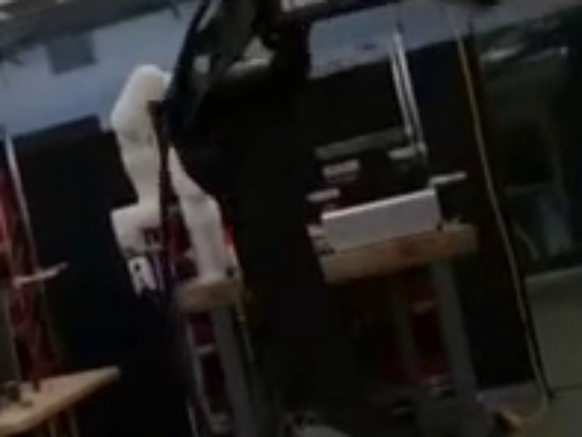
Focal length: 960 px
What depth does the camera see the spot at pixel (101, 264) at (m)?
3.702 m

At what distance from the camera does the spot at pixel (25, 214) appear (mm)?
3681 mm

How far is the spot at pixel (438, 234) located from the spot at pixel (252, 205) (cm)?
193.0 cm

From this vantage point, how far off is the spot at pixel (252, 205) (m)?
0.624 m

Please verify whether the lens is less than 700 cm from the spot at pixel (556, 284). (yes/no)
yes

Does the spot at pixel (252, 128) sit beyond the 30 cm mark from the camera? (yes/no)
yes

